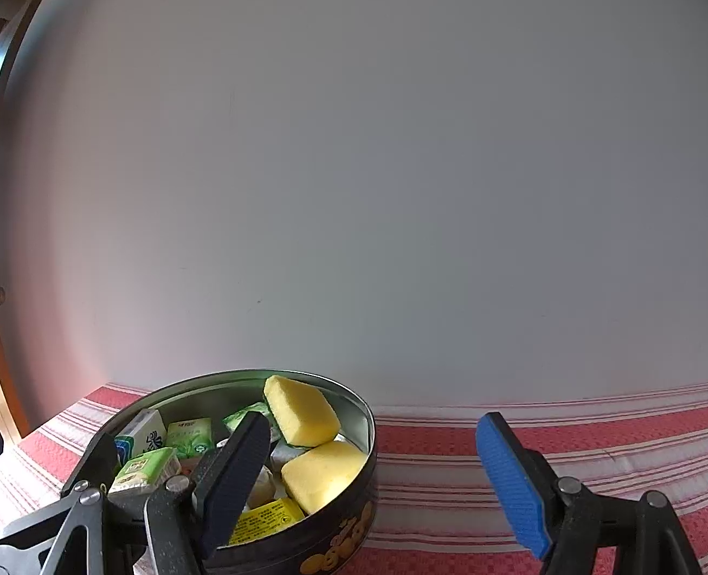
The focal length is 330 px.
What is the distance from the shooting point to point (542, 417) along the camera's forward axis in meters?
0.331

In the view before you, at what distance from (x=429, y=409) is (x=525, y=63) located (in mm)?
439

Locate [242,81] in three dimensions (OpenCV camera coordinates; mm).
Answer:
(-144, -271, 360)

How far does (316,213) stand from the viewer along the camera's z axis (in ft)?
1.235

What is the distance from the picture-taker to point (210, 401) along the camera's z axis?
13.73 inches

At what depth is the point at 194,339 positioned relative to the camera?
44.0cm

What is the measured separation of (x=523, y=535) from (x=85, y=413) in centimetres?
58.2

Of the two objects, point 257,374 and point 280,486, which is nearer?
point 280,486

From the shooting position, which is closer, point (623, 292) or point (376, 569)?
point (376, 569)

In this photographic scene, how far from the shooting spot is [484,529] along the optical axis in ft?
0.625

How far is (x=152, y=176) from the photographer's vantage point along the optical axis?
1.341 ft

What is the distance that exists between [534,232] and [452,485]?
0.274 meters

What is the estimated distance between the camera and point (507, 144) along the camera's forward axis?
0.320m

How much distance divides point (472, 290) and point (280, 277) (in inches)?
8.79

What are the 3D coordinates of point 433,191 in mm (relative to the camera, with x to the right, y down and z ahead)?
(84, -105, 348)

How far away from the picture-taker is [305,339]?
40.7 cm

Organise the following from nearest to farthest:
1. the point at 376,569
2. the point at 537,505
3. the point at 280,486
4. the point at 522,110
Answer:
the point at 537,505 → the point at 376,569 → the point at 280,486 → the point at 522,110

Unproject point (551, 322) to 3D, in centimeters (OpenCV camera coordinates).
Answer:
(23.0, 3.6, 34.5)

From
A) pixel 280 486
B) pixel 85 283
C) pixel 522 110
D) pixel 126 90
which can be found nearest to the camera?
pixel 280 486

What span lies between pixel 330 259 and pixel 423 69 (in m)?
0.250

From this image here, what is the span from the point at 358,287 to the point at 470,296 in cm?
12.7

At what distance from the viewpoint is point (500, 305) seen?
35.5 centimetres
